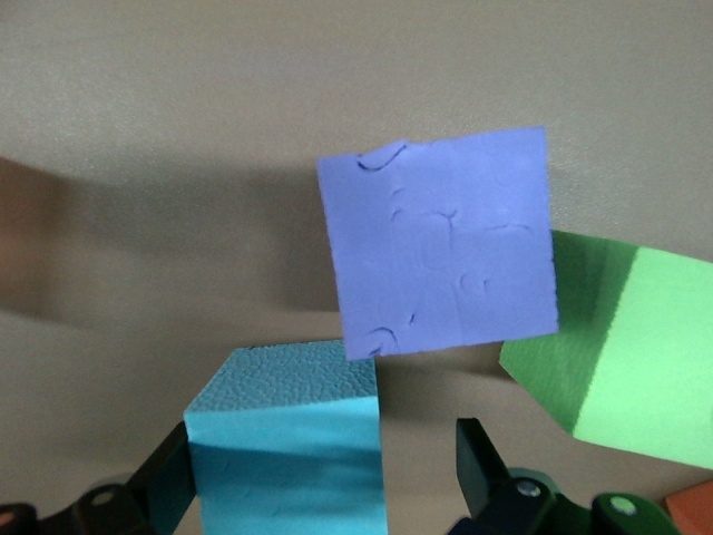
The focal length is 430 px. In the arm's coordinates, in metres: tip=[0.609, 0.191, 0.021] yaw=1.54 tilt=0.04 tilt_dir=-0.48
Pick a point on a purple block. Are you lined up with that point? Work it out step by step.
Purple block: at (439, 223)
Spot straight below the gripper: (330, 426)
Gap right in the picture ≈ 0.034 m
Gap up in the picture ≈ 0.078 m
Picture right, in the arm's axes = (cos(yaw), sin(yaw)) = (cos(1.54), sin(1.54)) = (0.031, 1.000)
Picture up, in the arm's axes = (-sin(yaw), cos(yaw)) = (-1.000, 0.031)
Move = gap right × picture right + gap up × picture up = 0.034 × (0.031, 1.000) + 0.078 × (-1.000, 0.031) = (-0.077, 0.036) m
New position = tip + move = (0.609, 0.191) + (-0.077, 0.036) = (0.532, 0.227) m
Distance to move = √((-0.077)² + 0.036²) = 0.085 m
Lined up (within 0.02 m)? 0.085 ≥ 0.02, so no
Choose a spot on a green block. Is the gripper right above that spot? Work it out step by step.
Green block: at (622, 376)
Spot straight below the gripper: (330, 426)
Gap right in the picture ≈ 0.088 m
Gap up in the picture ≈ 0.034 m
Picture right, in the arm's axes = (cos(yaw), sin(yaw)) = (cos(1.54), sin(1.54)) = (0.031, 1.000)
Picture up, in the arm's axes = (-sin(yaw), cos(yaw)) = (-1.000, 0.031)
Move = gap right × picture right + gap up × picture up = 0.088 × (0.031, 1.000) + 0.034 × (-1.000, 0.031) = (-0.031, 0.089) m
New position = tip + move = (0.609, 0.191) + (-0.031, 0.089) = (0.578, 0.280) m
Distance to move = √((-0.031)² + 0.089²) = 0.094 m
Lined up (within 0.02 m)? 0.094 ≥ 0.02, so no
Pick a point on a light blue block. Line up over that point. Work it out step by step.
Light blue block: at (283, 424)
Spot straight below the gripper: (330, 426)
Gap right in the picture ≈ -0.012 m
Gap up in the picture ≈ 0.019 m
Picture right, in the arm's axes = (cos(yaw), sin(yaw)) = (cos(1.54), sin(1.54)) = (0.031, 1.000)
Picture up, in the arm's axes = (-sin(yaw), cos(yaw)) = (-1.000, 0.031)
Move = gap right × picture right + gap up × picture up = -0.012 × (0.031, 1.000) + 0.019 × (-1.000, 0.031) = (-0.019, -0.011) m
New position = tip + move = (0.609, 0.191) + (-0.019, -0.011) = (0.590, 0.180) m
Distance to move = √((-0.019)² + (-0.011)²) = 0.022 m
Already lined up (within 0.02 m)? 0.022 ≥ 0.02, so no
